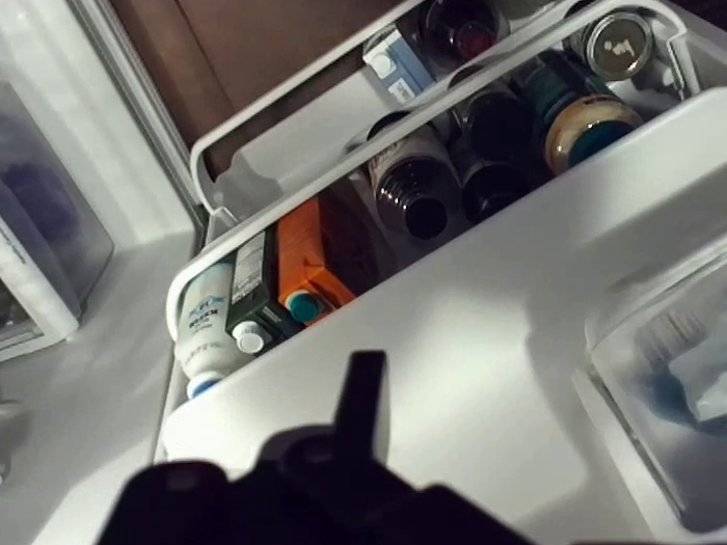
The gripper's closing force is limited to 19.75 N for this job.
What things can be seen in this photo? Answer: White fridge door shelves with rails, several bottles, some cartons, a jar, clear bins and part of a dark gripper.
what is distance of the spot at pixel (360, 73) to the camera
Report lengths in inches. Answer: 46
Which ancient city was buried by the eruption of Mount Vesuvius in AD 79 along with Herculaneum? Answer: Pompeii
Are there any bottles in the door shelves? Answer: Yes, there are several bottles in the door shelves.
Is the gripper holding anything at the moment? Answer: No, the dark gripper at the bottom doesn't appear to be holding anything.
Would you say the spot at pixel (544, 337) lies more than 10 inches from where the camera is? True or false? Answer: True
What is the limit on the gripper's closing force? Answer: 19.75 N
Tell me how far into the scene the orange carton at (315, 250) sits, measured from the camera. Report lengths in inches. Answer: 30
What's the z-distance of the white bottle at (206, 327) from the camera? Report lengths in inches. Answer: 31
